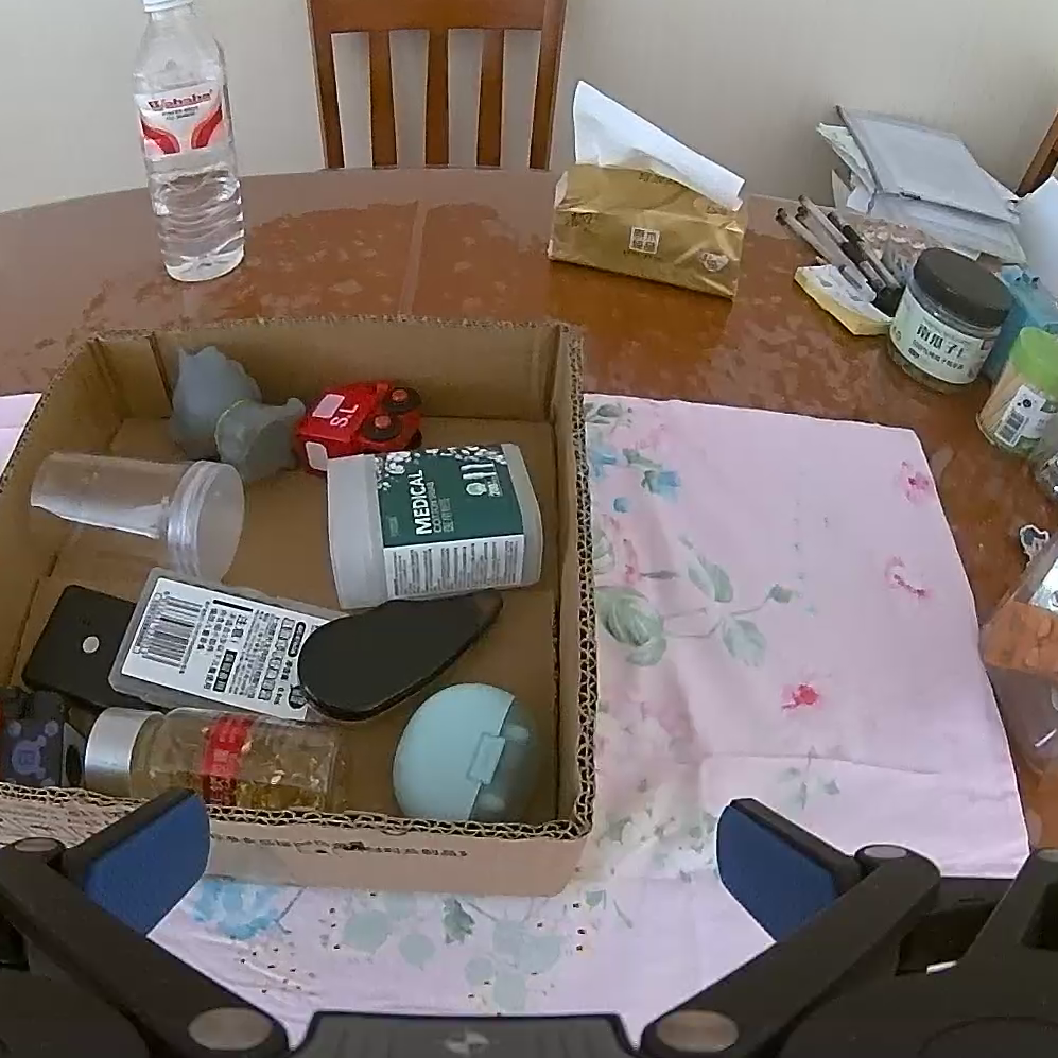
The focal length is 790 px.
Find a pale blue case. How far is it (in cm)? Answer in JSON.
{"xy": [475, 750], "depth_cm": 27.3}
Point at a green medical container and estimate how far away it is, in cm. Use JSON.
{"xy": [433, 527], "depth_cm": 29.8}
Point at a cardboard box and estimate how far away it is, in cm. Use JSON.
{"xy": [583, 568], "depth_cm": 27.0}
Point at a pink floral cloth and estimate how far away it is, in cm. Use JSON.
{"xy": [790, 578], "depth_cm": 36.0}
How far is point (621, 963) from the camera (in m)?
0.267
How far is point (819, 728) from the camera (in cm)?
31.7
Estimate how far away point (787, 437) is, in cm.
41.3
